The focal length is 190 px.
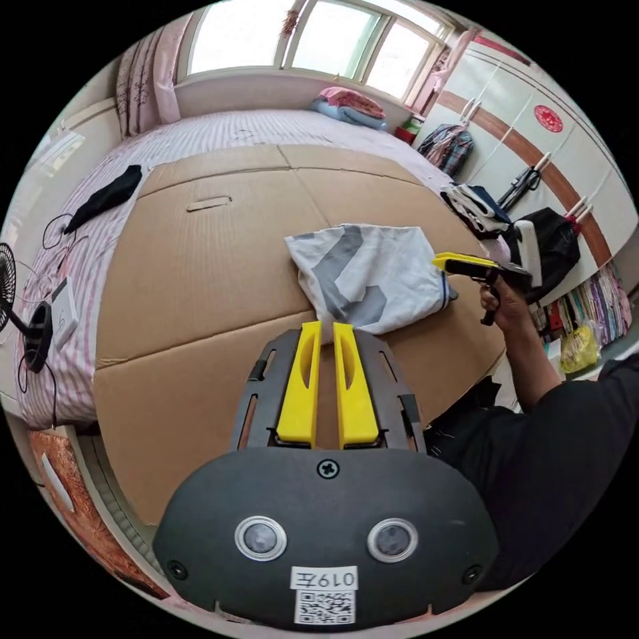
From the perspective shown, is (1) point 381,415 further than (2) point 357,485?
Yes

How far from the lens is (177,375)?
7.43 inches

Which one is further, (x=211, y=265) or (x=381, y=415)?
(x=211, y=265)

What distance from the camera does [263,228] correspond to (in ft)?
1.007

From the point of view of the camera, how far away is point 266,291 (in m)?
0.262

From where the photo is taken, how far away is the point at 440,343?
0.295 meters

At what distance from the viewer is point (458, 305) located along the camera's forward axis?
1.135ft

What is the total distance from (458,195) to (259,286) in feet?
2.984

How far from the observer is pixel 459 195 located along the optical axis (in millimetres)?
569

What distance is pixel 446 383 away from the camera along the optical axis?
0.270 metres

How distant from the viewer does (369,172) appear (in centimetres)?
52.6

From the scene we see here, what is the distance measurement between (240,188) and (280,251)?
0.238m

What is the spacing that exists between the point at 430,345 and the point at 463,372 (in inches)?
3.88

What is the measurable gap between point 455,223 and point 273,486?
83.1 cm

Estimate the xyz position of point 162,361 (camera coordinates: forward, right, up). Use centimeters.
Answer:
(18.8, -21.0, -4.9)

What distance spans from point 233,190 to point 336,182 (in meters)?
0.274

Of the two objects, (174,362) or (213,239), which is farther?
(213,239)

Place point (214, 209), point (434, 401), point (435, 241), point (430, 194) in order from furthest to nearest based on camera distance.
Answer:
point (430, 194) → point (435, 241) → point (214, 209) → point (434, 401)

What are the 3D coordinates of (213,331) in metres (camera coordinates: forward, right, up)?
(0.223, -0.143, -0.010)

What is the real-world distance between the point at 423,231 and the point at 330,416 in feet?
1.630

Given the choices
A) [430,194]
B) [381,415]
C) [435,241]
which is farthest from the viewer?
[430,194]

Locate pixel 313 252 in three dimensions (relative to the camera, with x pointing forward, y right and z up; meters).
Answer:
(0.290, -0.013, 0.115)

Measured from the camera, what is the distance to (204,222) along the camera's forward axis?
0.945 ft
